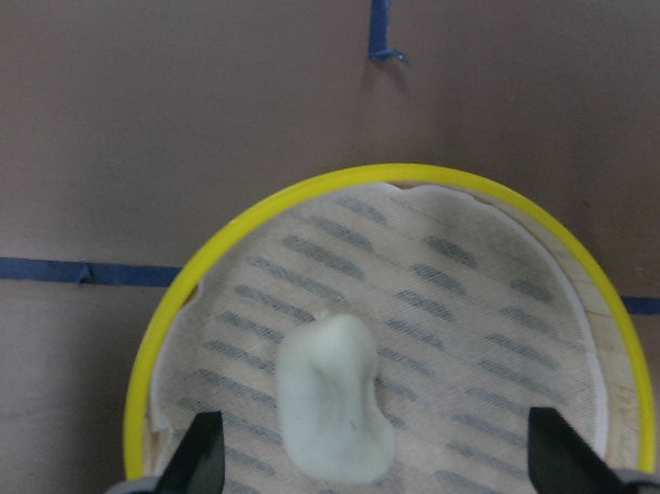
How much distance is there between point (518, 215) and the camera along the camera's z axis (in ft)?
0.740

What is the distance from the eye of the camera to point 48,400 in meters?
0.242

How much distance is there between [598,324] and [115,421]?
0.763 ft

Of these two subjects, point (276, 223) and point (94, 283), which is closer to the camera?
point (276, 223)

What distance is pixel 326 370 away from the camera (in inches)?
8.89

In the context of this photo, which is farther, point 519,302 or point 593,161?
point 593,161

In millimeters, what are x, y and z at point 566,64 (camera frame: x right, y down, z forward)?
(132, -102, 282)

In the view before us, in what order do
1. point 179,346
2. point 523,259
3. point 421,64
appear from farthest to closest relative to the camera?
point 421,64 > point 523,259 > point 179,346

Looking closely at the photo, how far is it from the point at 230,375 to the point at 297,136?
0.121 metres

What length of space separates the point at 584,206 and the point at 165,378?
23.5 cm

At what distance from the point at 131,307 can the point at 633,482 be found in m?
0.213

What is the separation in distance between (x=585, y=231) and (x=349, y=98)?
0.151 metres

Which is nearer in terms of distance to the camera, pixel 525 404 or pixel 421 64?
pixel 525 404

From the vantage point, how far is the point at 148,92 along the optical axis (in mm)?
250

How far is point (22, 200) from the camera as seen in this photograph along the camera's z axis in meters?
0.241

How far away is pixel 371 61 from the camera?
10.45 inches

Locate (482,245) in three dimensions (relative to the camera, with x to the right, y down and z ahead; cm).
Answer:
(7.2, -0.1, 23.8)

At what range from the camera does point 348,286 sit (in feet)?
0.756

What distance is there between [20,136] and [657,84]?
0.342 meters

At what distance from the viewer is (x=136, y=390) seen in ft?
0.649

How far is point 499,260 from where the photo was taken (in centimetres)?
23.9

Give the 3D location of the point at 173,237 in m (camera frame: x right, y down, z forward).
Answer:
(-0.077, -0.005, 0.251)

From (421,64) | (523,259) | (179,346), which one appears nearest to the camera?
(179,346)
